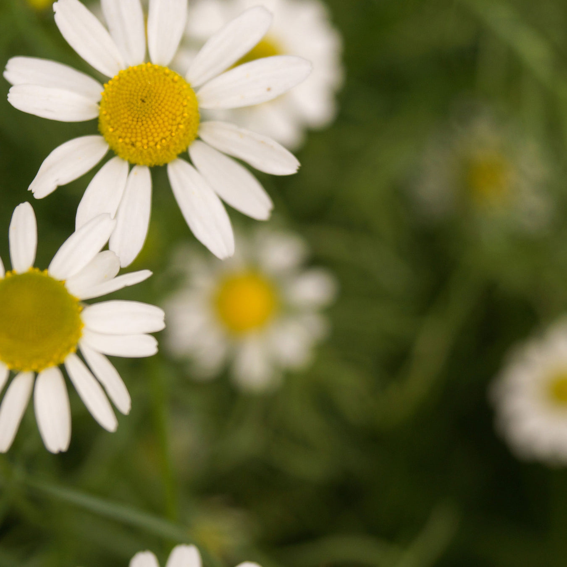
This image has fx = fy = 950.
> How wide do my fingers need to spread to hold the white daisy flower seen at <249, 309> in centimeters? Answer in JSON.
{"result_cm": 2.7}
> Tell me the distance between the yellow disc floret seen at <148, 115> and the white petal seen at <253, 82>. Report lengths in centimeters. Answer in JSON.
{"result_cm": 0.9}
